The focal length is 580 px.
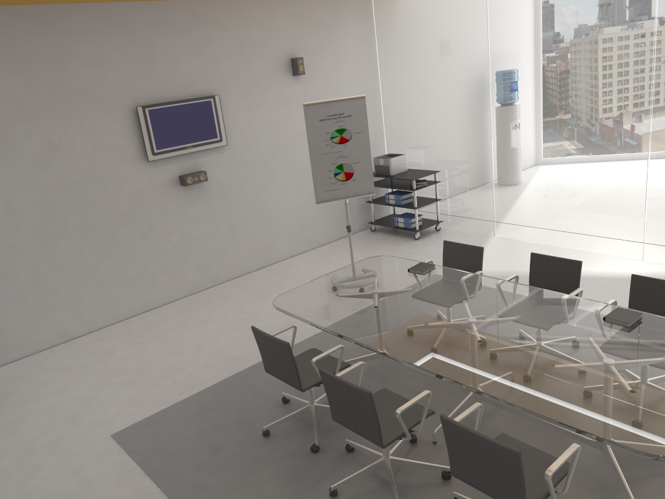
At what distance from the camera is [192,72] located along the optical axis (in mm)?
6507

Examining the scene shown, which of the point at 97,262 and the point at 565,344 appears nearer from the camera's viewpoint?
the point at 565,344

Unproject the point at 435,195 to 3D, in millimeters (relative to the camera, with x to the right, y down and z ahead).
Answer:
(1471, -766, 8233)

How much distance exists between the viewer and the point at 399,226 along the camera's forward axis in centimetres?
811

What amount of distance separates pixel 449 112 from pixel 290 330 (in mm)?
3806

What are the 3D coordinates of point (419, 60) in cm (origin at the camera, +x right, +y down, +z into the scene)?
(117, -254, 776)

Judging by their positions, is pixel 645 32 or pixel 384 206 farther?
pixel 384 206

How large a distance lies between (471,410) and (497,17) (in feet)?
17.3

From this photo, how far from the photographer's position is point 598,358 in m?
3.19

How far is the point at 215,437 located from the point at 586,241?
4.81m

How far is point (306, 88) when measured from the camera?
298 inches

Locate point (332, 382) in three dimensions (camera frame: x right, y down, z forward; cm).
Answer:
(0, 75, 324)

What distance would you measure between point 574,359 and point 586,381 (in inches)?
9.0

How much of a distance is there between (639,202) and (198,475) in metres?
5.16

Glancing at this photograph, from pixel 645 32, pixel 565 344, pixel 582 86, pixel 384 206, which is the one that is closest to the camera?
pixel 565 344

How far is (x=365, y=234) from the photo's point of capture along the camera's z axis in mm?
8445

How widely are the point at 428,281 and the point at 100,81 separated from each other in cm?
392

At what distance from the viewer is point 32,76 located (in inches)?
215

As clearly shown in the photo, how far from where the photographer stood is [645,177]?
19.7 ft

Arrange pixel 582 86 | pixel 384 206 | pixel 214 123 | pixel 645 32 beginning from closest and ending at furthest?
pixel 645 32
pixel 582 86
pixel 214 123
pixel 384 206

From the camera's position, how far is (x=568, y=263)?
4.43 metres

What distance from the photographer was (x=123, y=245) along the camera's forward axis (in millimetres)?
6302

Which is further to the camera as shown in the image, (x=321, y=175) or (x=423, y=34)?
(x=423, y=34)
